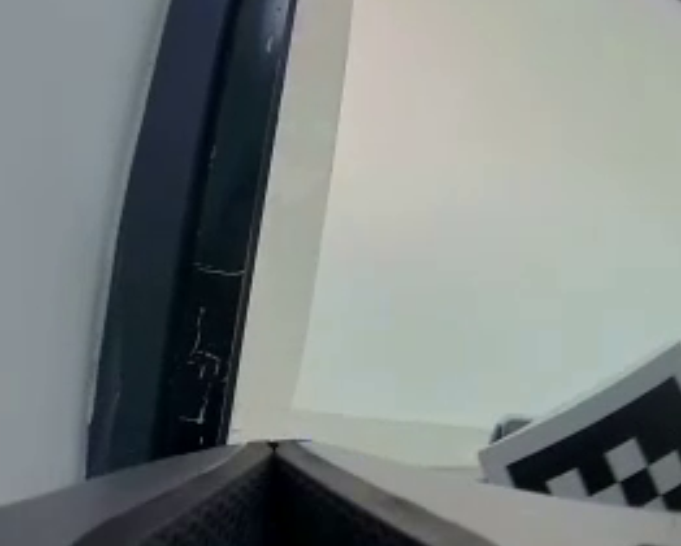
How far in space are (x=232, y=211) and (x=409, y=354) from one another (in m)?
0.218

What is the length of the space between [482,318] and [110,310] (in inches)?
13.18

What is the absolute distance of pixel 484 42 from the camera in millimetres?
403

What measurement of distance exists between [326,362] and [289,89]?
0.250m

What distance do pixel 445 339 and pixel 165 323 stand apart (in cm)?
26.7

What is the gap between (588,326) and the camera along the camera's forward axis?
0.438 m

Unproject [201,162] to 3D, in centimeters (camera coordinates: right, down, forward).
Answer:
(-8.3, -6.8, 22.3)

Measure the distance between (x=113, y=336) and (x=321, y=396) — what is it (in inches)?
7.82

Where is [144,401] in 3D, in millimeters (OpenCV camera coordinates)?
(-110, 76, 203)

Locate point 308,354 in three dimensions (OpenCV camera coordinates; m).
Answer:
(-0.027, 0.072, 0.340)

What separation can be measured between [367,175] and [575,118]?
0.962 ft

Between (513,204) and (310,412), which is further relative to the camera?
(513,204)

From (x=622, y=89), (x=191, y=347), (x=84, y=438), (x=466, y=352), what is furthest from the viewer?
(x=622, y=89)

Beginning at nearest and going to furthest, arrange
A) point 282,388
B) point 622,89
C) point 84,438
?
point 84,438 → point 282,388 → point 622,89

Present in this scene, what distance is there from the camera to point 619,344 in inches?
17.95

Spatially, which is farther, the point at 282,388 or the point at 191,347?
the point at 282,388

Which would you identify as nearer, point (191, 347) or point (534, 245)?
point (191, 347)

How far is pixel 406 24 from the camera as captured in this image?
1.227ft

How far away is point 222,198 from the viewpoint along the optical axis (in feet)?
0.783

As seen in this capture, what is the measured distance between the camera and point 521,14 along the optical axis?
0.421 m

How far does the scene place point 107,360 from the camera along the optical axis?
0.637 ft

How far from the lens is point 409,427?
36.9cm

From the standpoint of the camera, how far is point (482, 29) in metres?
0.402
